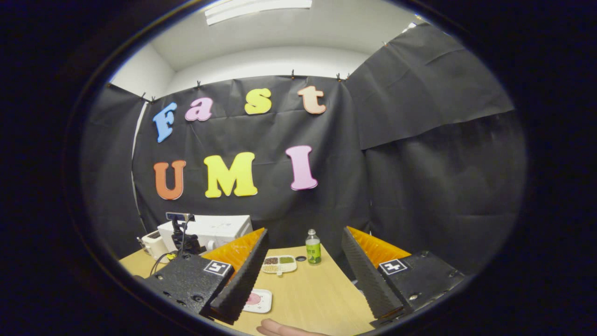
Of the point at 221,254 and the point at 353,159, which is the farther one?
the point at 353,159

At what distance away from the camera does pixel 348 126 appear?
104.5 cm

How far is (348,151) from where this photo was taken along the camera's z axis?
3.370 ft

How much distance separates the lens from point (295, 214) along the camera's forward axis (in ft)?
3.14

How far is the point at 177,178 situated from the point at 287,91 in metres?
1.15

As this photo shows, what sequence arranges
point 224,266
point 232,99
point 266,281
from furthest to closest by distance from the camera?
1. point 232,99
2. point 266,281
3. point 224,266

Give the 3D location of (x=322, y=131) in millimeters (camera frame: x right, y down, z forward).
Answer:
(161, -317, 1024)

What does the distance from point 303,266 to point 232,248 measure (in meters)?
0.67

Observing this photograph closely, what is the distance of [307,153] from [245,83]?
2.882 ft

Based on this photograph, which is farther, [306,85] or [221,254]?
[306,85]

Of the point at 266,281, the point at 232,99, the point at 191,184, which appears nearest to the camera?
the point at 266,281

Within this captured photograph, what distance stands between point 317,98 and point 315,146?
48.0 cm

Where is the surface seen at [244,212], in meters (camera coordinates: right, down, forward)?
(-0.364, 0.303, 0.910)

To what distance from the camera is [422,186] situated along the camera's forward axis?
57.1cm

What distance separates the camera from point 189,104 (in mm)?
899

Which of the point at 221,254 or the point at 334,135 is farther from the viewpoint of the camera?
the point at 334,135

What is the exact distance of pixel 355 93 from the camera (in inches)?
39.53

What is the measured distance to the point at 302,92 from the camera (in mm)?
1076

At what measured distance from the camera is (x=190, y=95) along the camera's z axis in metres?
0.90

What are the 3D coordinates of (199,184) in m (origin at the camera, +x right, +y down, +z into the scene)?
(-0.685, 0.097, 0.871)

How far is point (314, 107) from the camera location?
1064 millimetres

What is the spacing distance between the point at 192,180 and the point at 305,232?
87.9 centimetres

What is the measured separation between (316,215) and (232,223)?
1.802 ft
